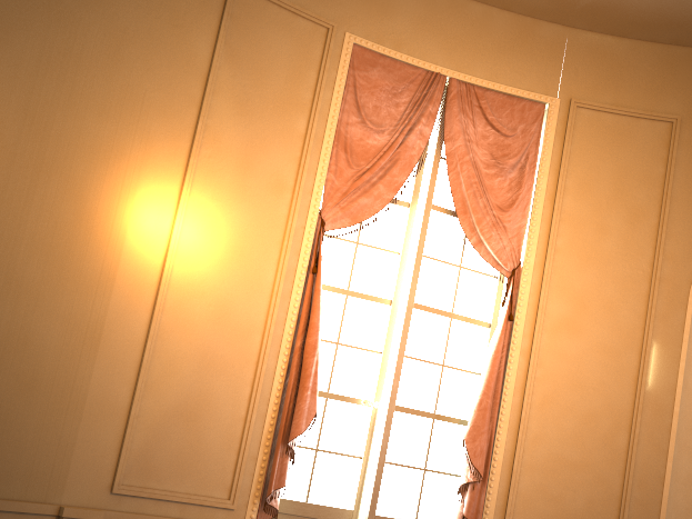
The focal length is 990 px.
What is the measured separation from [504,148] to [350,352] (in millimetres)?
1573

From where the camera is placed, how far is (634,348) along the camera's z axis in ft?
19.1

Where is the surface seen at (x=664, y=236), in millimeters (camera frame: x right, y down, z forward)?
(1949, -143, 5916)

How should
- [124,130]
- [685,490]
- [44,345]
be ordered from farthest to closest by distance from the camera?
[685,490]
[124,130]
[44,345]

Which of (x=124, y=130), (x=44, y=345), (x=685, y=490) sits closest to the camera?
(x=44, y=345)

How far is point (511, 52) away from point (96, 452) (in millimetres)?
3445

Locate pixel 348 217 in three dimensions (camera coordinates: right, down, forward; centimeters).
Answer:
(1, -25, 575)

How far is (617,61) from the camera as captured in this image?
6215mm

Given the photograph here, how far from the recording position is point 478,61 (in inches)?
241

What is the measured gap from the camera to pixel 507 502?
568 centimetres

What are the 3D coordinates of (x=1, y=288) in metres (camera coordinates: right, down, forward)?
(-1.53, 0.13, 4.51)

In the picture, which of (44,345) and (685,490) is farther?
(685,490)

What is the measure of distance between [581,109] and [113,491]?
358 centimetres

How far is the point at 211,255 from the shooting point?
5.31 metres

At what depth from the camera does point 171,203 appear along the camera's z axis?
5.18 metres

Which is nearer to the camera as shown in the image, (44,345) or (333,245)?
(44,345)

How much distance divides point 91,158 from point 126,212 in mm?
319

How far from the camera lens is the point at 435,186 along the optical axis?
6052 mm

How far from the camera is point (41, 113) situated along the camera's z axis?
464cm

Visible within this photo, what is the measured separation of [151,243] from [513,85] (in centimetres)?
251

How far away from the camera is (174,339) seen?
16.9ft

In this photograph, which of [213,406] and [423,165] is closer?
[213,406]

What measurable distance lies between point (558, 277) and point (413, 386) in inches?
43.5
